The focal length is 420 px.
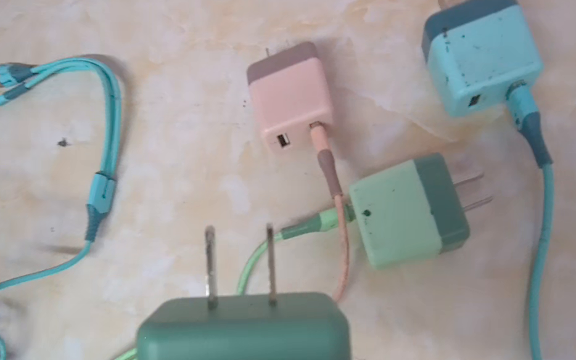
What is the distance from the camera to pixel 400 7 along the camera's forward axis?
0.860 feet

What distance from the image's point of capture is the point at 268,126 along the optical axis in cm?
22.2

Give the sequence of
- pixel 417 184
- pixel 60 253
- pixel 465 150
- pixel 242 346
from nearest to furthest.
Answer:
pixel 242 346
pixel 417 184
pixel 465 150
pixel 60 253

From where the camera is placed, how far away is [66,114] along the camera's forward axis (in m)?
0.29

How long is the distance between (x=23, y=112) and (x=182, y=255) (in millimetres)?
177

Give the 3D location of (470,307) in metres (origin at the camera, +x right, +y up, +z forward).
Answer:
(0.085, -0.057, 0.199)

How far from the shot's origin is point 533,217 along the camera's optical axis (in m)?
0.21

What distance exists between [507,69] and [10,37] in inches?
14.01

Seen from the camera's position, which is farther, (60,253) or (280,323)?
(60,253)

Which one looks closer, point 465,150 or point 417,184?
point 417,184

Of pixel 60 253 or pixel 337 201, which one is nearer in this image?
pixel 337 201

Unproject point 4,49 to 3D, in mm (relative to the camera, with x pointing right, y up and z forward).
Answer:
(-232, 98, 332)

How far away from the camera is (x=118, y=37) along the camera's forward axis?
0.31 metres

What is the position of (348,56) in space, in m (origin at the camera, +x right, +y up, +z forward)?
(0.034, 0.066, 0.259)

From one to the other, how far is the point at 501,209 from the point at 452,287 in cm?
4.3

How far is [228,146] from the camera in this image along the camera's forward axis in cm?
25.7

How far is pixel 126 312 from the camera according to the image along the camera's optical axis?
9.24 inches

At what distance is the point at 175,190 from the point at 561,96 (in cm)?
21.1

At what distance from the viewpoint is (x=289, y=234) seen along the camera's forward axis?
0.22 metres

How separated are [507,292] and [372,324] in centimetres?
6.3

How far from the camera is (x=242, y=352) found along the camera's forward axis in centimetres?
7.1

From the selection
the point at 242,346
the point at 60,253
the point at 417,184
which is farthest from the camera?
the point at 60,253

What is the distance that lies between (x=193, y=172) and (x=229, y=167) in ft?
0.08
